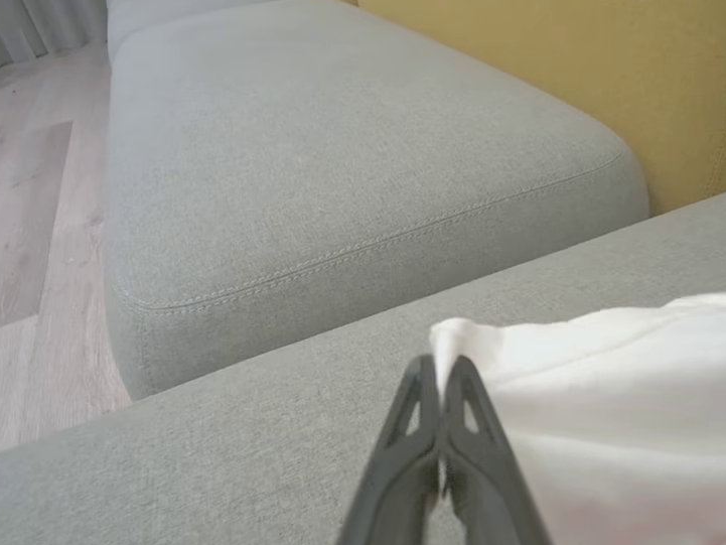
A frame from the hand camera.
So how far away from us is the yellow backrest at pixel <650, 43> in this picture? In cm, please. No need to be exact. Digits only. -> 50
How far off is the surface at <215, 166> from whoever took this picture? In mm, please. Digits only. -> 529
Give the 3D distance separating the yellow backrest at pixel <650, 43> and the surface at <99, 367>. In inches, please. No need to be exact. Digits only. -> 36
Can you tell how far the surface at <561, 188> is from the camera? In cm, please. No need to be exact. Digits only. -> 47
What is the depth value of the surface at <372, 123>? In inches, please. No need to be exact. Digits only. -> 22
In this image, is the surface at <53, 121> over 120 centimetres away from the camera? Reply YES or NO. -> YES
